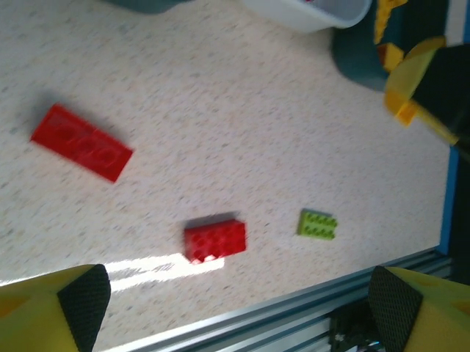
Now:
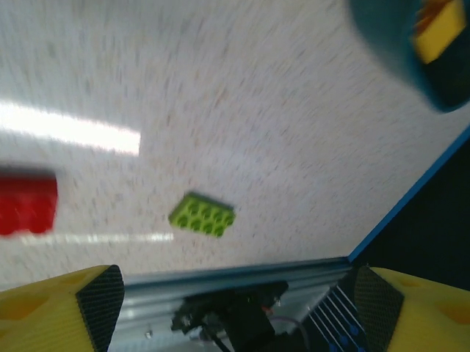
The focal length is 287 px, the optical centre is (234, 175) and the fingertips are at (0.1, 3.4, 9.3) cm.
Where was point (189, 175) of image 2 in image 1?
[298, 197]
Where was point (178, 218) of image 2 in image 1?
[303, 229]
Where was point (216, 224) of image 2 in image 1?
[326, 228]
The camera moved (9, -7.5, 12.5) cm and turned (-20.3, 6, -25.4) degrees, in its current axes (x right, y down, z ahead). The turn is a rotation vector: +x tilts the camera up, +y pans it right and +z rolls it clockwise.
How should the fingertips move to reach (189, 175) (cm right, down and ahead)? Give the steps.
In image 1: (298, 197)
Lens distortion: small
With the camera's turn undone = (298, 197) rotated by (20.3, -6, 25.4) degrees = (276, 116)
Disparity in x = 276 − 189 = 87 px
Pixels from centre = 276 − 234 = 42 px
Depth = (focal length × move right − pixels from centre × move ahead) ÷ disparity = (287 × 9 − 42 × 12.5) ÷ 87 = (2583 − 525) ÷ 87 = 2058 ÷ 87 = 23.7 cm
Right of the camera = (x − centre x) × depth ÷ focal length = (189 − 234) × 23.7 ÷ 287 = -3.7 cm
Down from the camera = (y − centre y) × depth ÷ focal length = (175 − 175) × 23.7 ÷ 287 = 0.0 cm
Offset = (right, down, depth) − fingertips = (-3.7, 0.0, 23.7) − (0.1, 3.4, 9.3) = (-3.8, -3.4, 14.4) cm
Between the fingers? no
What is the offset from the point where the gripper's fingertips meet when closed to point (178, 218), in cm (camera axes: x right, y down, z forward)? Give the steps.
In image 1: (303, 229)
Lens distortion: small
With the camera's turn undone = (303, 229) rotated by (20.3, -6, 25.4) degrees = (265, 147)
Disparity in x = 265 − 178 = 87 px
Pixels from centre = 265 − 234 = 31 px
Depth = (focal length × move right − pixels from centre × move ahead) ÷ disparity = (287 × 9 − 31 × 12.5) ÷ 87 = (2583 − 387.5) ÷ 87 = 2195.5 ÷ 87 = 25.2 cm
Right of the camera = (x − centre x) × depth ÷ focal length = (178 − 234) × 25.2 ÷ 287 = -4.9 cm
Down from the camera = (y − centre y) × depth ÷ focal length = (218 − 175) × 25.2 ÷ 287 = 3.8 cm
Offset = (right, down, depth) − fingertips = (-4.9, 3.8, 25.2) − (0.1, 3.4, 9.3) = (-5.0, 0.4, 15.9) cm
Between the fingers? no
